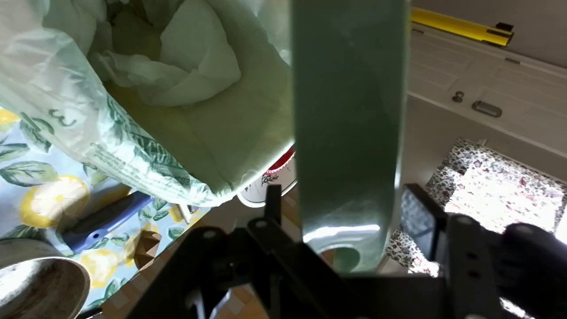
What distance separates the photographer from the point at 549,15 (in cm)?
241.1

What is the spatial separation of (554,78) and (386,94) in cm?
318.1

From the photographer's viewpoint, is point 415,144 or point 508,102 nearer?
point 415,144

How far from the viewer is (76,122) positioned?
155mm

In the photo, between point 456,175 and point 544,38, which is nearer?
point 456,175

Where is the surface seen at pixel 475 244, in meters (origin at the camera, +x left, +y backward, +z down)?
(-0.059, -0.101, 0.026)

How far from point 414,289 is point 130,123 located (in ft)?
0.593

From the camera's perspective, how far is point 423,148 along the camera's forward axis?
200.4 cm

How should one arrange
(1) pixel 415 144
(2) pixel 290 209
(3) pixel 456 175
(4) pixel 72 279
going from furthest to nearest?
(1) pixel 415 144 > (3) pixel 456 175 > (2) pixel 290 209 > (4) pixel 72 279

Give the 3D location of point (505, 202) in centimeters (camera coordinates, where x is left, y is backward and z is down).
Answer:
(-114.7, -169.7, 21.1)

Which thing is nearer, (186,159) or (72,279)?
(186,159)

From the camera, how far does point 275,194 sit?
14.9 cm

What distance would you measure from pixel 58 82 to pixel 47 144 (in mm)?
264

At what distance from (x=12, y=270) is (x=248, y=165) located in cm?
32.3

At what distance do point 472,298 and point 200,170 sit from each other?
263 mm

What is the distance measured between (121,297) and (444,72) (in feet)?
8.679

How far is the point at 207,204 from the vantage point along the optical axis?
27.9 cm

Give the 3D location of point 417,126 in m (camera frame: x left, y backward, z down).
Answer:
(-0.870, -2.142, -0.237)

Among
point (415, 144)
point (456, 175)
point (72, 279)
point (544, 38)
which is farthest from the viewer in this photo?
point (544, 38)

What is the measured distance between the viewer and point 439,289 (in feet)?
0.293

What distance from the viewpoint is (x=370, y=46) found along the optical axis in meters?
0.117

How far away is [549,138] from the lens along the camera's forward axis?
2.087 metres

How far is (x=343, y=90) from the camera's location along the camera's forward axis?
12.5 cm
